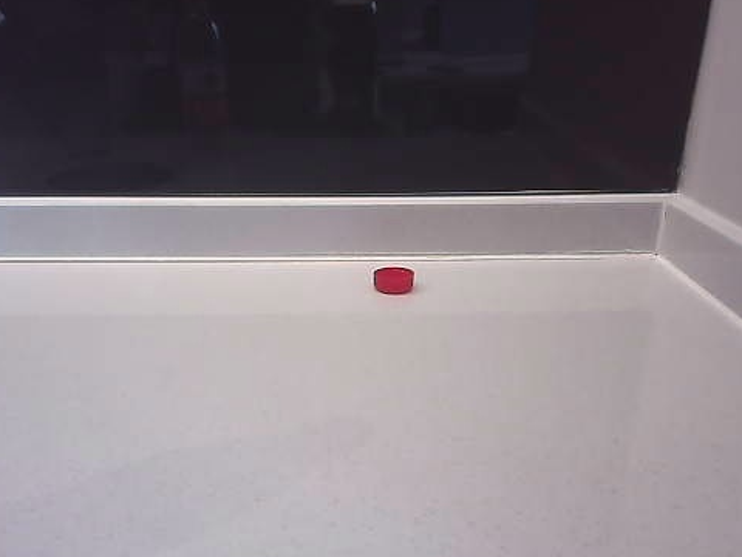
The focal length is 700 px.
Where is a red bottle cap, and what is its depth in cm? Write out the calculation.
Location: (396, 279)
Edge pixels: (373, 280), (415, 280)
Size in pixels = 415 - 373 = 42 px
True size ≈ 3.4 cm
Distance = focal length · true size / size in pixels = 700 · 3.4 / 42 = 56.7 cm
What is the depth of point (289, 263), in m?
0.635
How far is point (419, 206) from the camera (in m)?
0.633
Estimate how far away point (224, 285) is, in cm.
58.4
